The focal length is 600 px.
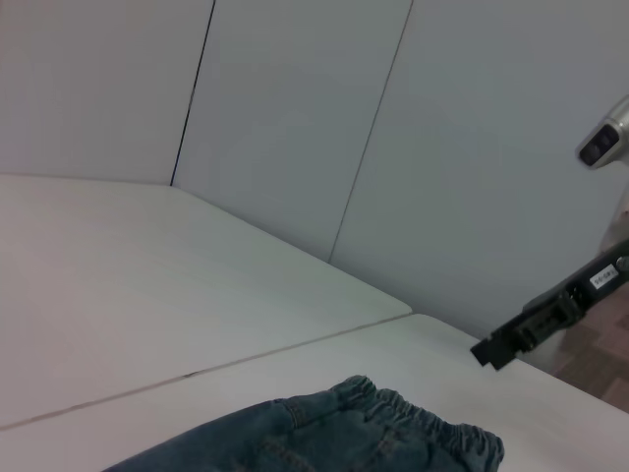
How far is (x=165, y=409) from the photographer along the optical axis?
1.527 ft

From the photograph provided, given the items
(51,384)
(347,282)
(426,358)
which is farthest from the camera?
(347,282)

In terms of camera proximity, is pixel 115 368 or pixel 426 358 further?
pixel 426 358

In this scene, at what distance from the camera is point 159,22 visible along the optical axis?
104.3cm

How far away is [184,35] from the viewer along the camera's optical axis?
1093 mm

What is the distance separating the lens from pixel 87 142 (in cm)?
102.4

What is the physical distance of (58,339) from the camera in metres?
0.52

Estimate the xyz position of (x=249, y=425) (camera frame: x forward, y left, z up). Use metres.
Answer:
(0.458, 0.045, -0.142)

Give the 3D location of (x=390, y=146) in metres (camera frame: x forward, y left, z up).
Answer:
(0.983, -0.136, 0.152)

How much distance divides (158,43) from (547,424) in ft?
2.80

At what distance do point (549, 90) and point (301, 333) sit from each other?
0.50 metres

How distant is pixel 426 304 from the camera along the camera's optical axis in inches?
38.09

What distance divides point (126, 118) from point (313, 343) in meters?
0.61

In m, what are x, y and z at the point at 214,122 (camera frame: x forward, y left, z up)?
(1.159, 0.180, 0.225)

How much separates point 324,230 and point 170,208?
0.27 meters

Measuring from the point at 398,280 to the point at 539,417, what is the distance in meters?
0.36

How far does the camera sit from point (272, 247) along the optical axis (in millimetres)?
1005

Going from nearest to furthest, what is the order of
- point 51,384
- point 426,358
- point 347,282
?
point 51,384, point 426,358, point 347,282

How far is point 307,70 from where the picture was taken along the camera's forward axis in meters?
1.05

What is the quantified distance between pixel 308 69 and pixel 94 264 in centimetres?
54.0

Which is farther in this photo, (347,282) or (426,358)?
(347,282)

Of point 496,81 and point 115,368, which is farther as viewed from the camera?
point 496,81

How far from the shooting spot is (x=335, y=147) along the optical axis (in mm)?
1036
